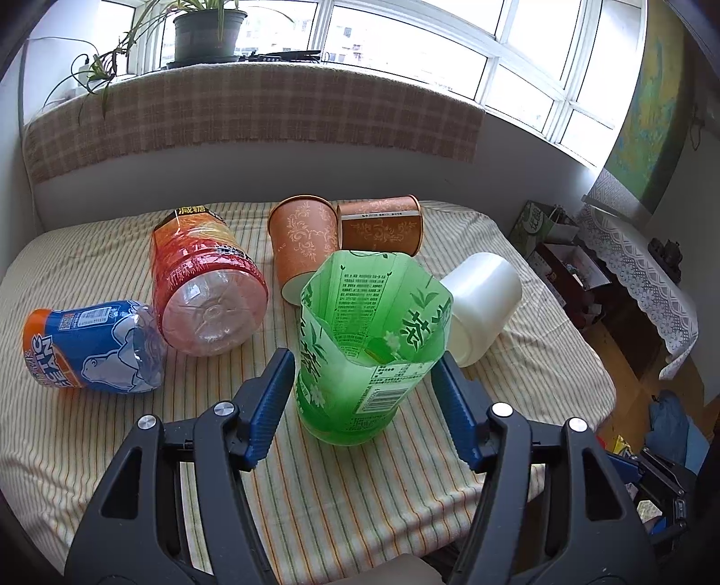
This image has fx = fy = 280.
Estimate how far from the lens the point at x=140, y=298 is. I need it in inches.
The point at x=140, y=298 sits about 8.0 inches away.
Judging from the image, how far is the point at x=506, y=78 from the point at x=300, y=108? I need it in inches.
My estimate is 57.0 inches.
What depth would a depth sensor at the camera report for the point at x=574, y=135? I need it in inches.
51.0 inches, roughly.
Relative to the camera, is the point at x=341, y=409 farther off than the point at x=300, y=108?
No
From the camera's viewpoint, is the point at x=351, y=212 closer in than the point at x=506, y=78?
Yes
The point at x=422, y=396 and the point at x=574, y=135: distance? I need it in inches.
It's about 84.7 inches.
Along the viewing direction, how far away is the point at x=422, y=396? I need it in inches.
Close to 8.0 inches.
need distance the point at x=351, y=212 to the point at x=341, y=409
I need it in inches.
It's about 8.2 inches.
